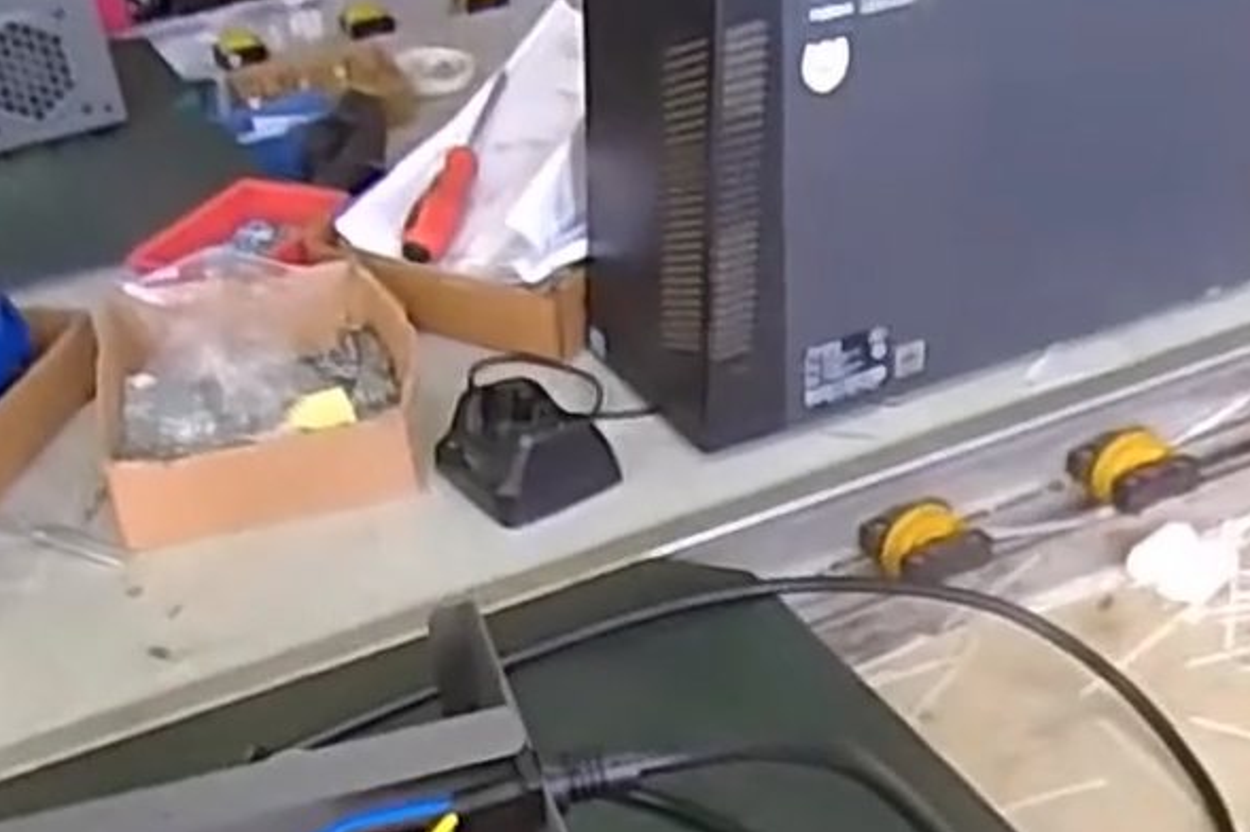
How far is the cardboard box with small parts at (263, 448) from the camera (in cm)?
91.5
